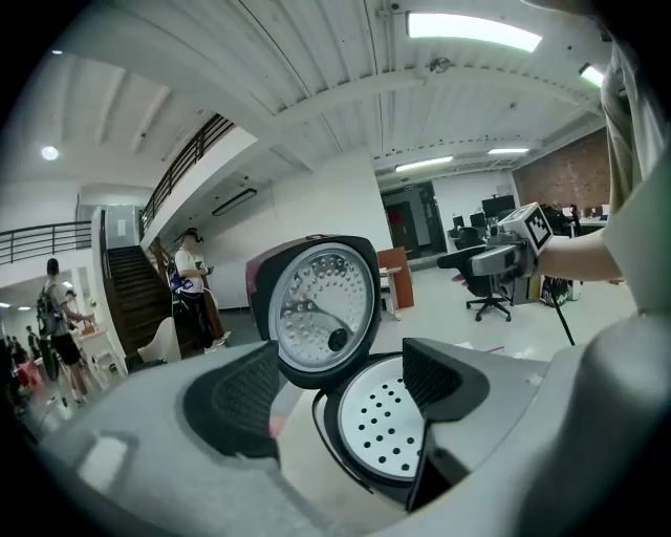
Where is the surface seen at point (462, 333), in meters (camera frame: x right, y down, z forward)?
(1.372, 0.763, 1.389)

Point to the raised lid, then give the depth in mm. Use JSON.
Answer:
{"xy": [321, 310], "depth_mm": 263}

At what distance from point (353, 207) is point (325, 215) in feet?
1.65

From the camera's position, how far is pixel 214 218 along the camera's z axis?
3.28 m

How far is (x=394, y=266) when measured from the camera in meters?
2.42

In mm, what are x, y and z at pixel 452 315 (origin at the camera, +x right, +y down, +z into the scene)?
(1520, 685, 1780)

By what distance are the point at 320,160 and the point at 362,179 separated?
0.85m

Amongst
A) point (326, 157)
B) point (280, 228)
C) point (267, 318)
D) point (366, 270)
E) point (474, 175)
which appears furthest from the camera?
point (474, 175)

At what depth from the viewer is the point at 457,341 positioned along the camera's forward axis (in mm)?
1315

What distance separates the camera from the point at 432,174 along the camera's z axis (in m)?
3.44

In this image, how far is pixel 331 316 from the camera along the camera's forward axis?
277mm

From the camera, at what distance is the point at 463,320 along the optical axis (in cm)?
158.3

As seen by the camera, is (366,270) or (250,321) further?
(250,321)

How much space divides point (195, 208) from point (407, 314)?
4477 millimetres

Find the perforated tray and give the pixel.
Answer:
(383, 421)

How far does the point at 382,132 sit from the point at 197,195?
3.09m

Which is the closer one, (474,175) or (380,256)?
(380,256)

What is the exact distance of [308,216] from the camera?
8.911 ft

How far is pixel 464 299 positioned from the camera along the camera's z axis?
201.1 cm
